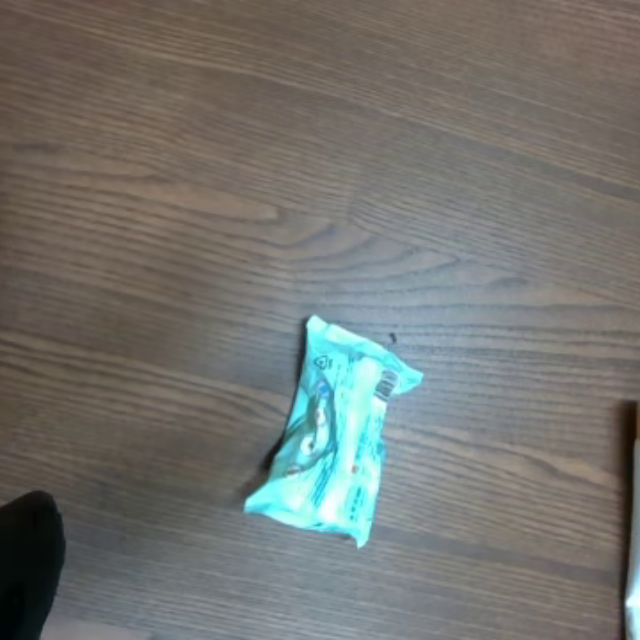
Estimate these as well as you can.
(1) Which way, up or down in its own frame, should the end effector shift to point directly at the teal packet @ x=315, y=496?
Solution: down
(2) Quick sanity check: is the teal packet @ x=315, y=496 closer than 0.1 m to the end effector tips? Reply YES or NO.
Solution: NO
